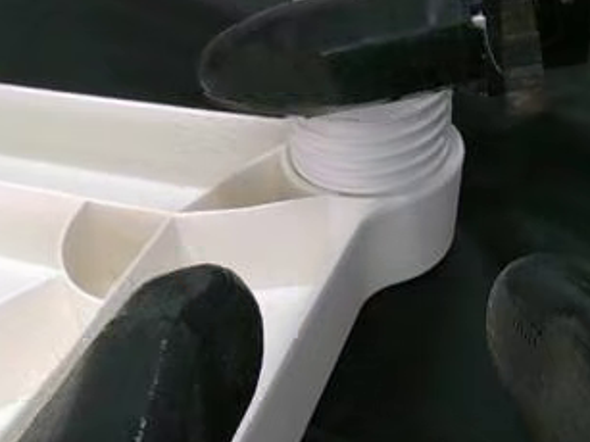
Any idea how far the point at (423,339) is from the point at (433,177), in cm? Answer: The distance is about 4.5 cm.
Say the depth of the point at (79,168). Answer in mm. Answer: Close to 260 mm.
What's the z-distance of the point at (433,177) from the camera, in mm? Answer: About 207 mm.
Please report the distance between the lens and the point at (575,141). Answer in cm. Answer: Somewhere near 28.2 cm.
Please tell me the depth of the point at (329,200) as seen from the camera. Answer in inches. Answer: 8.1 in.
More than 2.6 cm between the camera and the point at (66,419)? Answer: Yes
